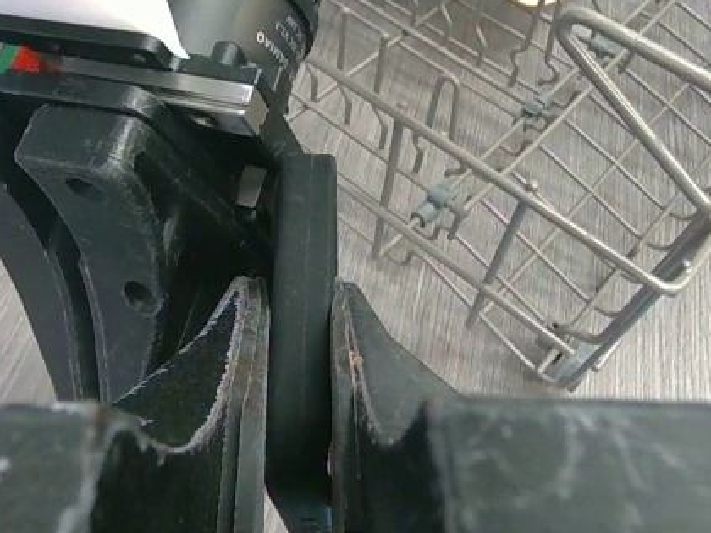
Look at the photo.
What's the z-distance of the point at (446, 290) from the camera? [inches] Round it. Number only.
16
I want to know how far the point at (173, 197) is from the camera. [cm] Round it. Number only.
13
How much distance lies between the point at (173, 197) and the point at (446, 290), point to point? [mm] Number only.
298
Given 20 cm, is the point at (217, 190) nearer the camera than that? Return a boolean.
true
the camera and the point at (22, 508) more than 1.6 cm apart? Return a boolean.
true
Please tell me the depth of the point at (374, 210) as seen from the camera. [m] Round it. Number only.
0.43
